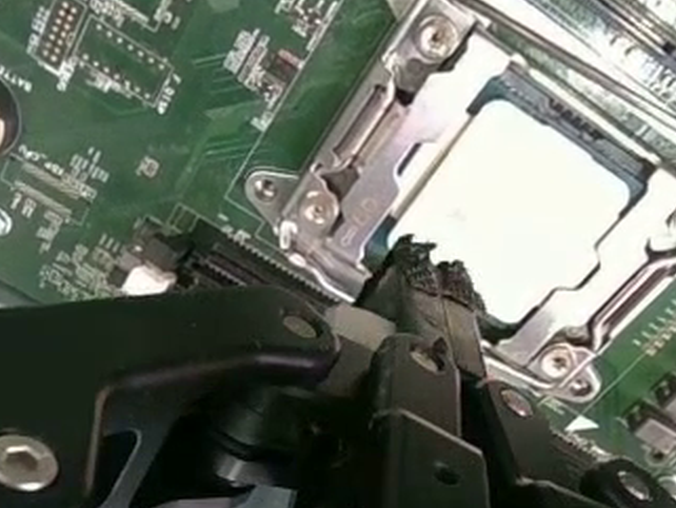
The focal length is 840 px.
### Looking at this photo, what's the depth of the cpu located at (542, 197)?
Roughly 7.2 in from the viewpoint.

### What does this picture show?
A black gripper with worn, ragged fingertips is held over a green circuit board, next to a bright square processor in a metal socket frame.

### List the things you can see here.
Green circuit board, processor, metal socket frame, screws, black gripper

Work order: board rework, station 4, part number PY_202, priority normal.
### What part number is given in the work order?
The part number is PY_202.

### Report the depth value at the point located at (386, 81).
It's 7.0 in away.

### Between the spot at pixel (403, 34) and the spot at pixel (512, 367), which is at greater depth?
The spot at pixel (512, 367) sits farther back.

